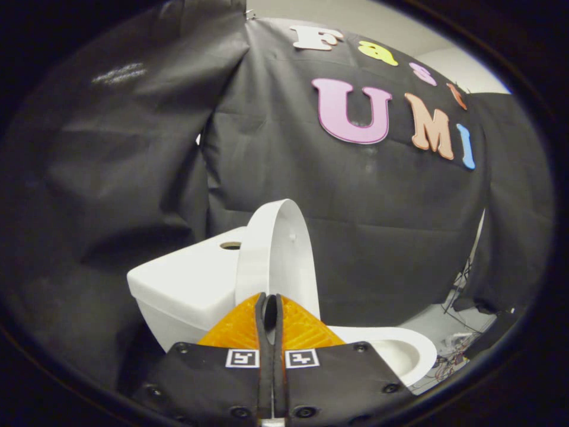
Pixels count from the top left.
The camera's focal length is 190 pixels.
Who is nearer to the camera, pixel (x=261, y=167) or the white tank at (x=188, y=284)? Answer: the white tank at (x=188, y=284)
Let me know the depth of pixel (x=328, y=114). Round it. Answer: 59 cm
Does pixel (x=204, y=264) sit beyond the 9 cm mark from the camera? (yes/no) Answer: yes
